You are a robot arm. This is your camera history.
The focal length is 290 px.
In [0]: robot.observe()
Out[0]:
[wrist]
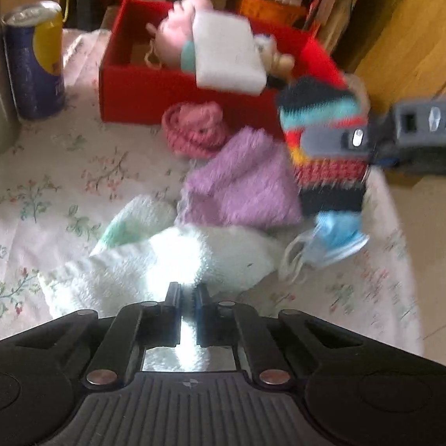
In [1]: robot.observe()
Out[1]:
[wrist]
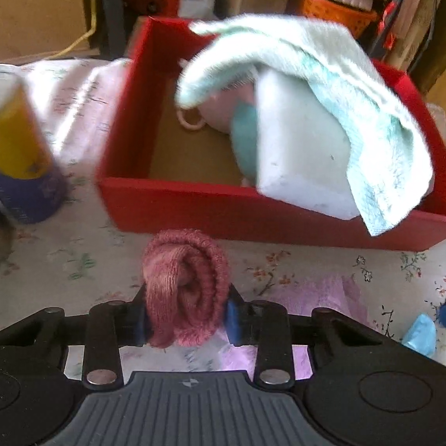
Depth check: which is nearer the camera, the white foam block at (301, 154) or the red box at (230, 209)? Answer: the white foam block
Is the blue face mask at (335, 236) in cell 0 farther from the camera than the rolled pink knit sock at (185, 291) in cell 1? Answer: yes
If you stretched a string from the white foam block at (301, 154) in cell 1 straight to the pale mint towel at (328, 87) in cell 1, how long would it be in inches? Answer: approx. 1.5 inches
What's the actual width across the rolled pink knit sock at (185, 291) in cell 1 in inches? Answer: approx. 1.4 inches
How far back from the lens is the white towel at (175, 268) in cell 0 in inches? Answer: approx. 6.5 inches
